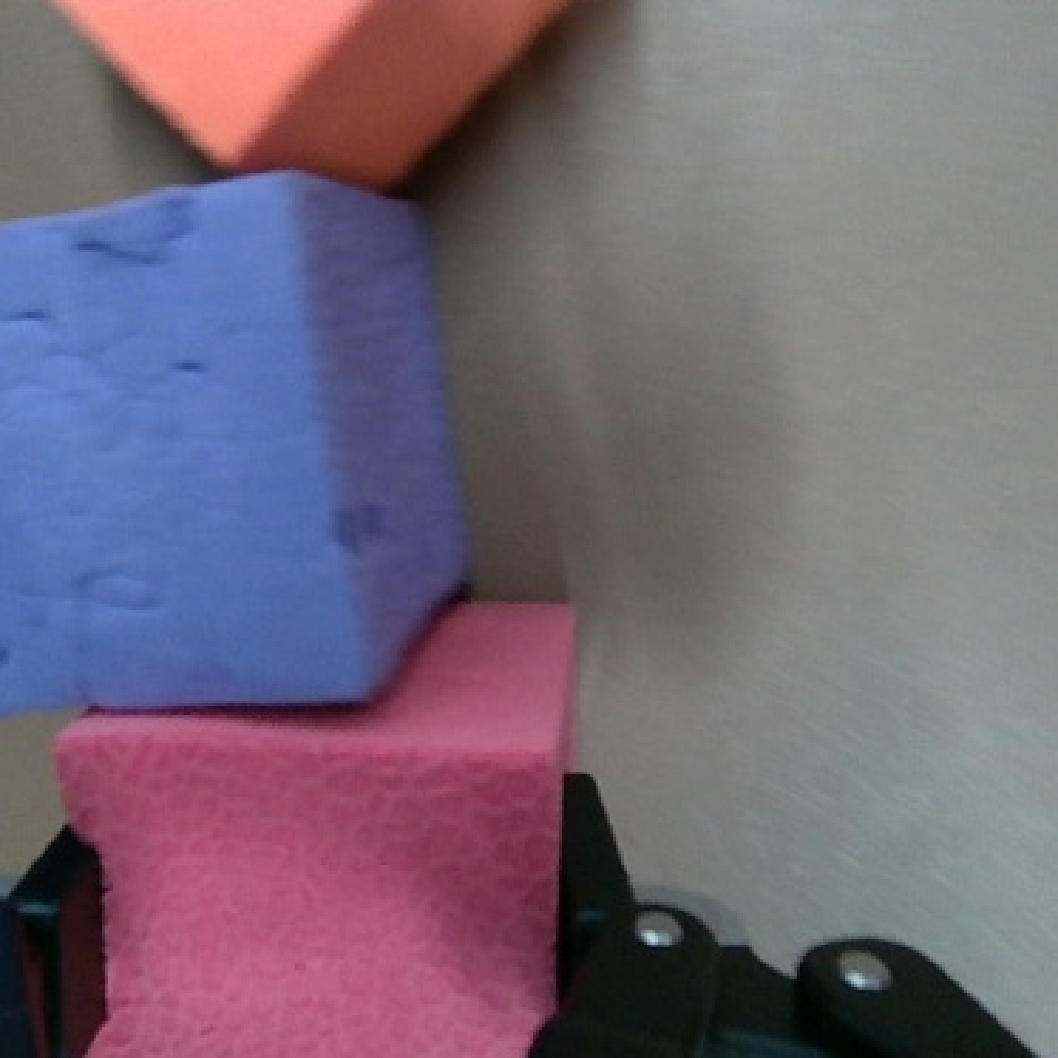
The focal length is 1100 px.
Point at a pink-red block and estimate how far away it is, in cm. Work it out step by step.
Pixel: (336, 880)
Opposite edges: (103, 859), (557, 859)
Span in pixels = 557 − 103 = 454 px
True span ≈ 5.4 cm
Distance = focal length × true span ÷ span in pixels = 1100 × 5.4 ÷ 454 = 13.1 cm
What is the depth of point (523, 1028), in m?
0.13
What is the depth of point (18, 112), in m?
0.19
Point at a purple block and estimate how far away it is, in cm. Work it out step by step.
Pixel: (154, 446)
Opposite edges: (112, 208), (197, 703)
Span in pixels = √((197 − 112)² + (703 − 208)²) = 502 px
True span ≈ 5.7 cm
Distance = focal length × true span ÷ span in pixels = 1100 × 5.7 ÷ 502 = 12.5 cm
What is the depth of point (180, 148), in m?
0.18
